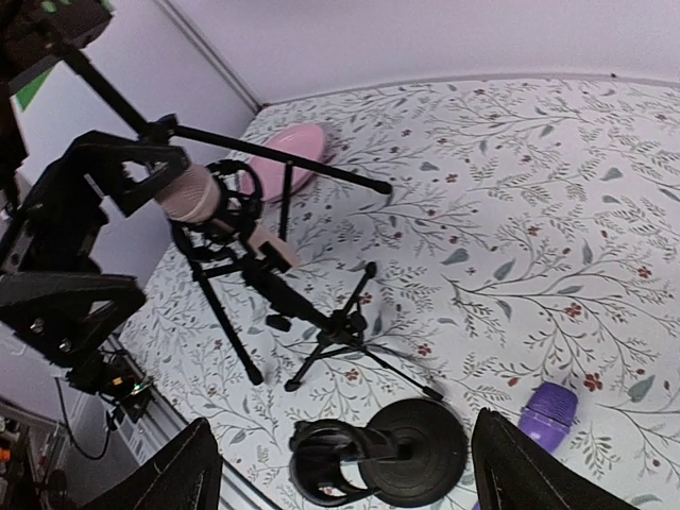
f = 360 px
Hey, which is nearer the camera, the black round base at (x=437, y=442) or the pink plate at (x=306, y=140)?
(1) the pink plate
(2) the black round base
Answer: 2
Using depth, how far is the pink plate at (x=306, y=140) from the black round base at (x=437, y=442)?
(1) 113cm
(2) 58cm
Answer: 2
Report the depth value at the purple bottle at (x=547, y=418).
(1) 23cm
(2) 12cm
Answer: 1
